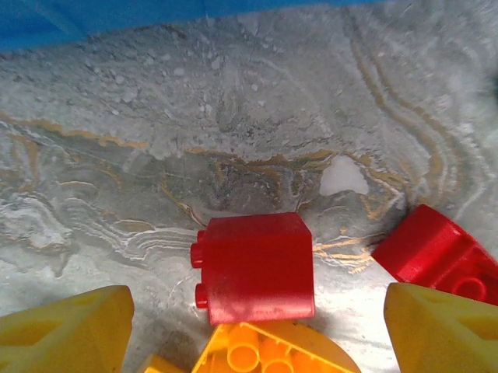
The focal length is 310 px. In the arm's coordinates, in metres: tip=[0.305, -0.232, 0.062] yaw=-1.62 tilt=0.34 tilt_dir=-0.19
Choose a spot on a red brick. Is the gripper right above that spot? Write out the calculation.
Red brick: pixel (257, 268)
Spot straight below the gripper: (255, 284)
Offset right in the image ≈ 0.001 m
Offset up in the image ≈ 0.006 m
Image right, in the arm's axes = (cos(yaw), sin(yaw)) = (cos(-1.62), sin(-1.62)) = (-0.049, -0.999)
Image up, in the arm's axes = (-sin(yaw), cos(yaw)) = (0.999, -0.049)
Move = offset right × image right + offset up × image up = 0.001 × (-0.049, -0.999) + 0.006 × (0.999, -0.049) = (0.006, -0.001) m
Target = tip + move = (0.305, -0.232) + (0.006, -0.001) = (0.311, -0.233) m
Length of the move = √(0.006² + (-0.001)²) = 0.006 m
Lined up (within 0.02 m)? 0.006 < 0.02, so yes
